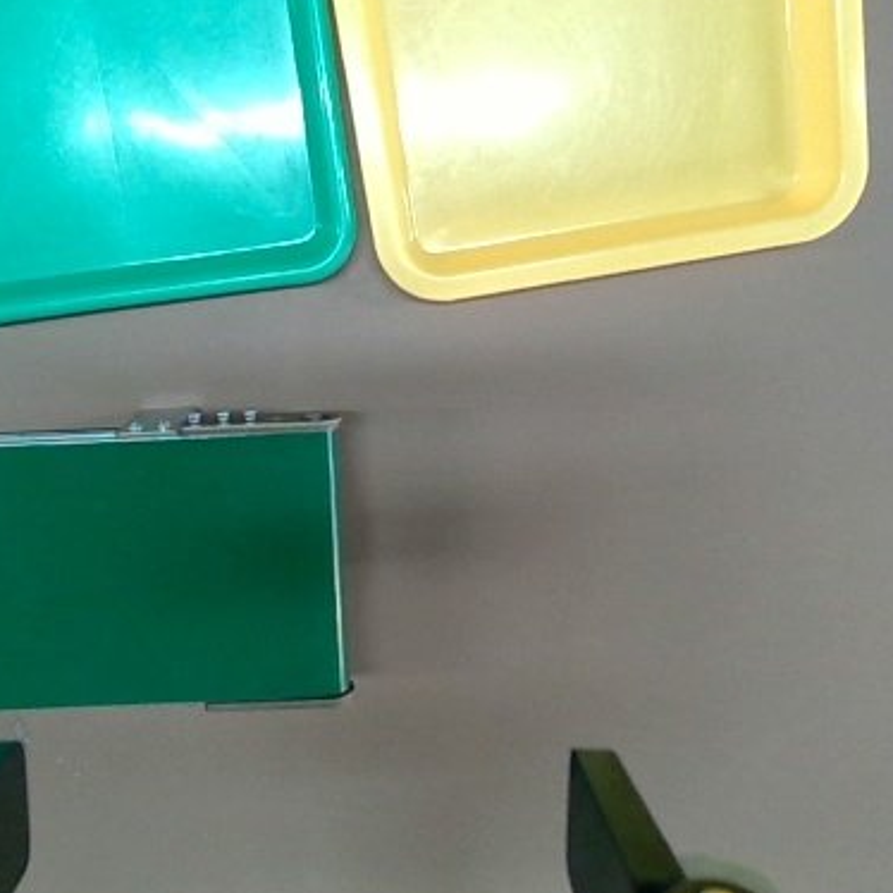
How far from the tips of my gripper is the shallow yellow plastic tray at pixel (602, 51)?
Options: 445 mm | 237 mm | 837 mm | 1574 mm
-> 445 mm
